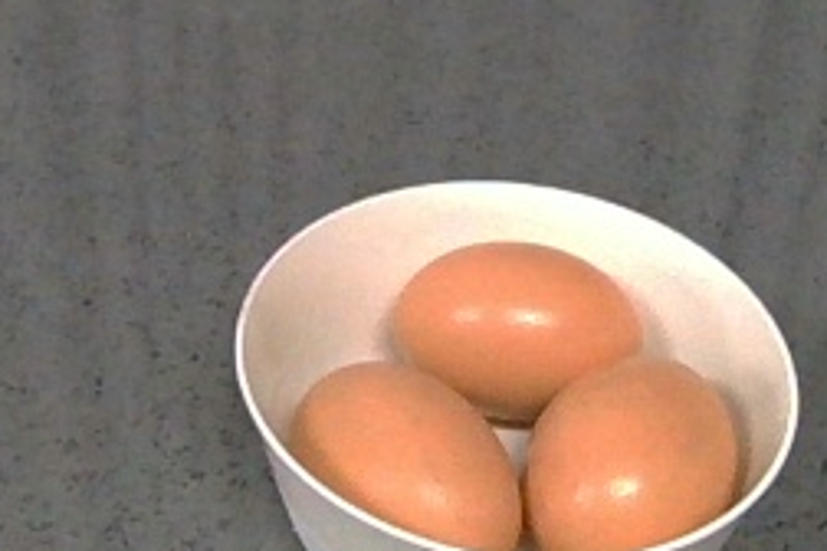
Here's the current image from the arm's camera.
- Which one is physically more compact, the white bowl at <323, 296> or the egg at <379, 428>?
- The egg
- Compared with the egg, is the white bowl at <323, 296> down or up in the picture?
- Up
